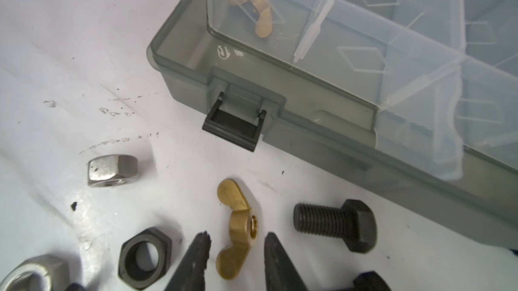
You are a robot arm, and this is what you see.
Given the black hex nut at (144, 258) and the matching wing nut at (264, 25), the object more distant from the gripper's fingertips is the matching wing nut.
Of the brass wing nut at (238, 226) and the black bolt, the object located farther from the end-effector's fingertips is the black bolt.
